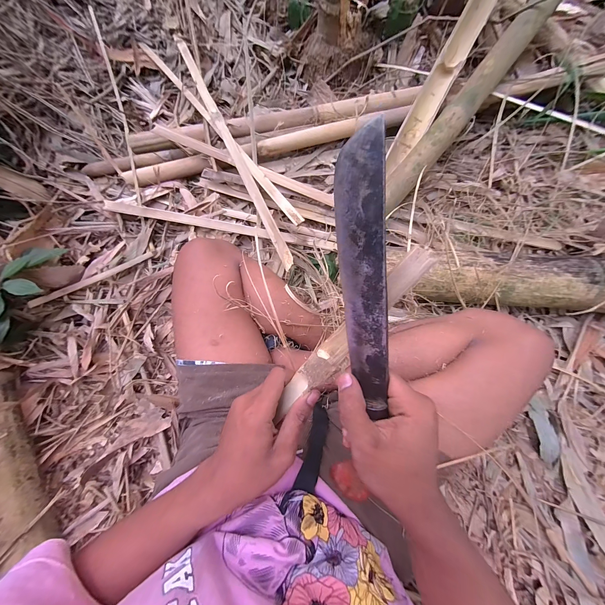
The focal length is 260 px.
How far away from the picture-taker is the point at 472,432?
1.165 ft

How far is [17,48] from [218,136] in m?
0.63

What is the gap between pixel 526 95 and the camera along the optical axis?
2.097 feet

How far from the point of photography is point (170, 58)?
834mm

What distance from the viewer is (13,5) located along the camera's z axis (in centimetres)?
77.0

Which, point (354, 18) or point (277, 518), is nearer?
point (277, 518)

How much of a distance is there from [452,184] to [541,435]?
596 mm

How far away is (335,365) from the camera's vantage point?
237 mm

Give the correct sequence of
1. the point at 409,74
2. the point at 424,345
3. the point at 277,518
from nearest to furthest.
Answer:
the point at 277,518 < the point at 424,345 < the point at 409,74

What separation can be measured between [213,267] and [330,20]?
0.74 m

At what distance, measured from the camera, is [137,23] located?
81.4cm

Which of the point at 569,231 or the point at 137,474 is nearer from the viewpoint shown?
the point at 137,474

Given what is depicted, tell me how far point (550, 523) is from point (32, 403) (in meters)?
0.94

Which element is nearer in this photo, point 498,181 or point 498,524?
point 498,524

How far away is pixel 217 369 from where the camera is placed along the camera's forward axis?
40.8 centimetres

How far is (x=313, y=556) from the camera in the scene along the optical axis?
0.842 feet

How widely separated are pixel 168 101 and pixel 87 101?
21.4 centimetres

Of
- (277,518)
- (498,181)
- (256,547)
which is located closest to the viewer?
(256,547)

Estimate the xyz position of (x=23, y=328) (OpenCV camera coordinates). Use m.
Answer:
(-0.557, 0.052, 0.514)

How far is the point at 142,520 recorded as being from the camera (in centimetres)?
25.4

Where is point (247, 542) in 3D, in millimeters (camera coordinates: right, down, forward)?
(-55, 241, 258)

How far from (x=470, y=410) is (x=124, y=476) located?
572mm

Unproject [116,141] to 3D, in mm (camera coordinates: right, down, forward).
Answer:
(-557, -482, 772)
